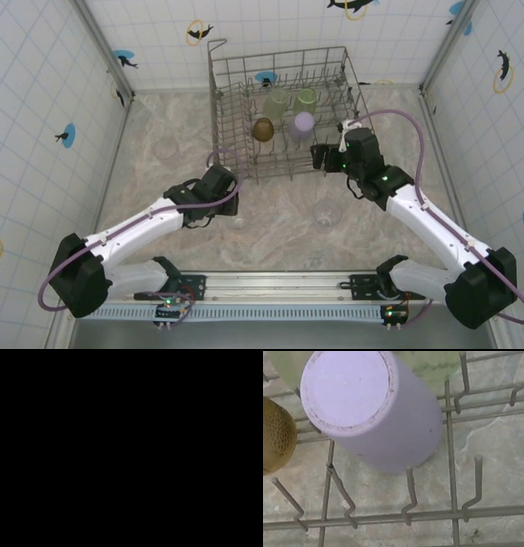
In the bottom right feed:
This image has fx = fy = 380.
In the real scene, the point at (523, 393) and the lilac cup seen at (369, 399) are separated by 0.22 m, point to point.
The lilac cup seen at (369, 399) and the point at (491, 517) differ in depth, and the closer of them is the lilac cup seen at (369, 399).
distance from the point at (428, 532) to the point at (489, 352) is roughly 0.21 m
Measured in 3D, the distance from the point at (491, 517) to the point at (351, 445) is 0.15 m.
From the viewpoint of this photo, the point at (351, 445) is 0.23 m away.
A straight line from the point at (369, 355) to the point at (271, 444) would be 0.15 m long.
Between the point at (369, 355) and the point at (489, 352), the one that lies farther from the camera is the point at (489, 352).
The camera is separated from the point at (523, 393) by 0.38 m.
